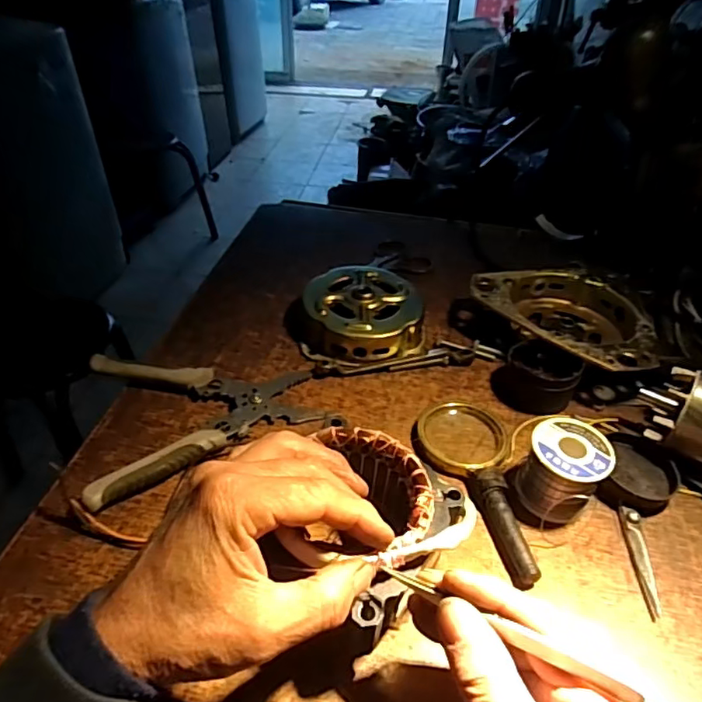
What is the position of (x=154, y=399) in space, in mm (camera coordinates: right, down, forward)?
(-157, 39, 445)

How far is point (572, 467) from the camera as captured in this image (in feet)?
1.167

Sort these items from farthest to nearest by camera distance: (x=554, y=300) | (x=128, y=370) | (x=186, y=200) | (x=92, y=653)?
1. (x=186, y=200)
2. (x=554, y=300)
3. (x=128, y=370)
4. (x=92, y=653)

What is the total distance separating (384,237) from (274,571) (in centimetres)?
45.6

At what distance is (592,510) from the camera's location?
1.275 ft

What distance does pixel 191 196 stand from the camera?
2.585 meters

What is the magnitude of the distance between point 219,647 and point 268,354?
293mm

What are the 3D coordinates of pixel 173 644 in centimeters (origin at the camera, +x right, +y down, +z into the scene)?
(-7.2, 12.0, 22.8)

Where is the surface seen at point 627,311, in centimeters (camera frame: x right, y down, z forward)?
(26.1, -3.8, 52.7)

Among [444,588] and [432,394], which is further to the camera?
[432,394]

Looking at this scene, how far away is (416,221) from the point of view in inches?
27.86

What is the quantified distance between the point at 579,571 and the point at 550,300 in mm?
292

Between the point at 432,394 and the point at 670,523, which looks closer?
the point at 670,523

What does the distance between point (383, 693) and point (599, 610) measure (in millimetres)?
140

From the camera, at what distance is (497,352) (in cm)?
50.9

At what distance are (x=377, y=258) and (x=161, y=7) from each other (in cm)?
241.4

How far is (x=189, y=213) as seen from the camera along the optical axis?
2.529 m

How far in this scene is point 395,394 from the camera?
0.467 meters

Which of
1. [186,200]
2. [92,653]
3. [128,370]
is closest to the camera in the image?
[92,653]

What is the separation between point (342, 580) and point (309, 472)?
5.3 centimetres

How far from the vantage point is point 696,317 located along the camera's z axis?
0.563 meters

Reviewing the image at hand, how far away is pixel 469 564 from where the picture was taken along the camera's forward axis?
1.161ft
